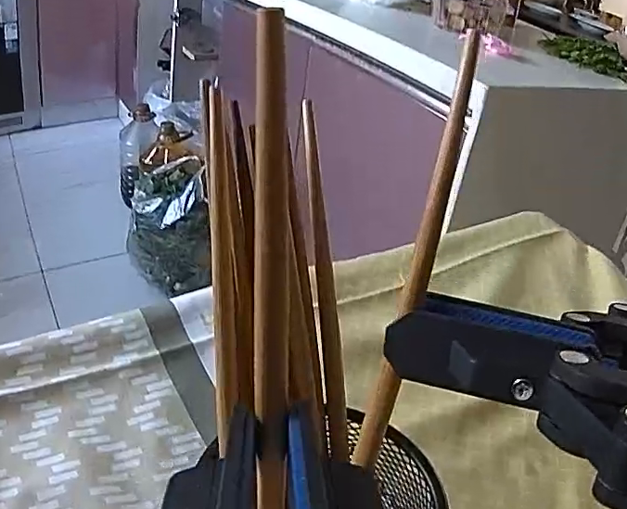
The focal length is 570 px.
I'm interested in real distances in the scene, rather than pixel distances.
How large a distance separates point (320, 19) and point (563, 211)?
0.539m

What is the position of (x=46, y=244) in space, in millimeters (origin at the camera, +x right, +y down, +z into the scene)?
(-799, -36, 1590)

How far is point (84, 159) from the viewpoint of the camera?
2.030 metres

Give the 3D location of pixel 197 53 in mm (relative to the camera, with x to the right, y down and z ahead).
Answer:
(-341, -608, 1621)

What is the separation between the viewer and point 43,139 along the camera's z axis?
2.140 metres

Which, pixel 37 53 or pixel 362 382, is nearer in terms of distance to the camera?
pixel 362 382

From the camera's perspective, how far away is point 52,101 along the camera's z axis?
2186 mm

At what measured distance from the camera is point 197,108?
1.657 m

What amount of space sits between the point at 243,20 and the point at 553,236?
933 millimetres

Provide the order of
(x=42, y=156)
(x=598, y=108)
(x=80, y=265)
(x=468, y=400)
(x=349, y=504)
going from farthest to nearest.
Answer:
(x=42, y=156), (x=80, y=265), (x=598, y=108), (x=468, y=400), (x=349, y=504)

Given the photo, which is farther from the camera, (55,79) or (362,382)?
(55,79)

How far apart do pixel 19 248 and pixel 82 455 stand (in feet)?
4.883

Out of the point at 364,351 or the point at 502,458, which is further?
the point at 364,351

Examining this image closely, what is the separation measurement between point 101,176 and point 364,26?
1387 mm

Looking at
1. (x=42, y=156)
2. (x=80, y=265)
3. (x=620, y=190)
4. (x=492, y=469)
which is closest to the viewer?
(x=492, y=469)

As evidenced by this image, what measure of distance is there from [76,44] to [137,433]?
2.227 m

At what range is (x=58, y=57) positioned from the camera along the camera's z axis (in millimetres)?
2090

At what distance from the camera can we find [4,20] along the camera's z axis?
6.116ft

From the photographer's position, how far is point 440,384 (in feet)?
0.464

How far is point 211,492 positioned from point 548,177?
87.0 centimetres

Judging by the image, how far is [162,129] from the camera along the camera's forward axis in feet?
5.229

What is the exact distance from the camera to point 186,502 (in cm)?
8.8

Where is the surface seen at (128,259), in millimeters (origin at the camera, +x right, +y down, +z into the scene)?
(-510, 11, 1526)
